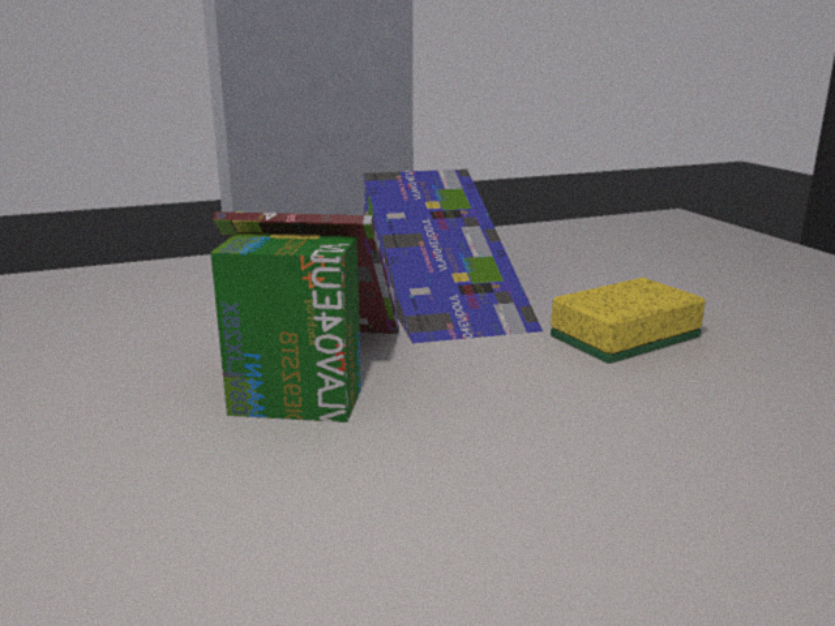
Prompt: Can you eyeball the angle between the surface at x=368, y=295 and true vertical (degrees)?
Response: 44 degrees

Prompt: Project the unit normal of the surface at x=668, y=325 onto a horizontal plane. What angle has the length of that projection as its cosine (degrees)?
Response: 0 degrees

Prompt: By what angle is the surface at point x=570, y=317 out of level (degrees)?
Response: 90 degrees

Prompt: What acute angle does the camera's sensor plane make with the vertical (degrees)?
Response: 20 degrees

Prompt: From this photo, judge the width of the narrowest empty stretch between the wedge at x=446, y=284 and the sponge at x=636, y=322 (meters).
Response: 0.008 meters

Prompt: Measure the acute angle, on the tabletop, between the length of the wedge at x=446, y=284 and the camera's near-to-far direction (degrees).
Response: 13 degrees

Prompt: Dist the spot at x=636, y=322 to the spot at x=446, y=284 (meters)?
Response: 0.139 meters

